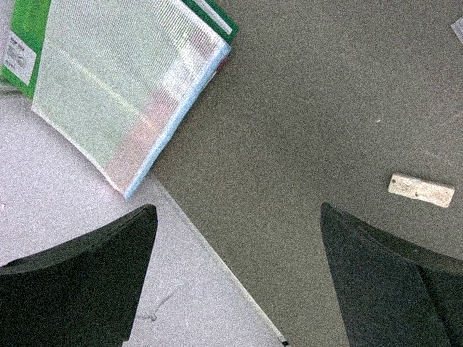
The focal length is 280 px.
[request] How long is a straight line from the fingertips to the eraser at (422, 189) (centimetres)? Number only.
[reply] 22.5
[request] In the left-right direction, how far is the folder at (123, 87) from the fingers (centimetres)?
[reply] left: 16.5
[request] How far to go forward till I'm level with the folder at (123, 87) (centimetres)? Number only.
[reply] 27.5
